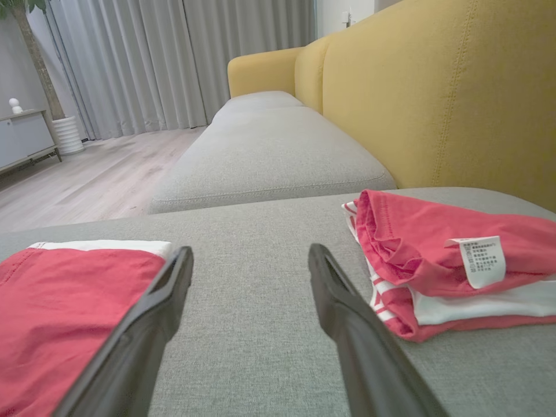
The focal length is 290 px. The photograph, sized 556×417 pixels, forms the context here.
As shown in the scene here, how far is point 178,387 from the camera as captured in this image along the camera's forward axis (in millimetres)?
168

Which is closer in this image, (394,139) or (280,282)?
(280,282)

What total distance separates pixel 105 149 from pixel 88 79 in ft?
3.41

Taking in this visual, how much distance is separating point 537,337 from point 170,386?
9.74 inches

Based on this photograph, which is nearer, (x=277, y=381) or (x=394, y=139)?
(x=277, y=381)

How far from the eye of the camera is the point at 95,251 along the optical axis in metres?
0.24

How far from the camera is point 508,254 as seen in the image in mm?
206

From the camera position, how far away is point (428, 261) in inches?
8.25

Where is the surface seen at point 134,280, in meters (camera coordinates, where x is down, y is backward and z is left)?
(0.058, -0.217, 0.116)

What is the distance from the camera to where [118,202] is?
1.50 meters

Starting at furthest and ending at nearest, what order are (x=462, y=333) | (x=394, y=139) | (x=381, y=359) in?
(x=394, y=139) > (x=462, y=333) > (x=381, y=359)

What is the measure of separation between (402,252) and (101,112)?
410.8 centimetres

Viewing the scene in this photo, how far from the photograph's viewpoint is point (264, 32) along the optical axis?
322.3 centimetres

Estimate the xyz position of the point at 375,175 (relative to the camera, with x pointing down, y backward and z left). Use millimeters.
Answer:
(-68, -622, -200)

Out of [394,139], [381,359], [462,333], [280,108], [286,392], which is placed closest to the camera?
[381,359]

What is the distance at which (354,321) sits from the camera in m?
0.07

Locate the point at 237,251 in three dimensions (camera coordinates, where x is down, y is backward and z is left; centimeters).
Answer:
(4.6, -29.8, 4.3)

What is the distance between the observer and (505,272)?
0.21m

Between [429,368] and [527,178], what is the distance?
0.54 m

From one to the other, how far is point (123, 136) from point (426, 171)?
374.9 cm

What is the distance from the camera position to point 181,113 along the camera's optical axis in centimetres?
347.5

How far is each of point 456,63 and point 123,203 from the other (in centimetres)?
150.4

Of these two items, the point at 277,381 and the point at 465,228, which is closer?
the point at 277,381
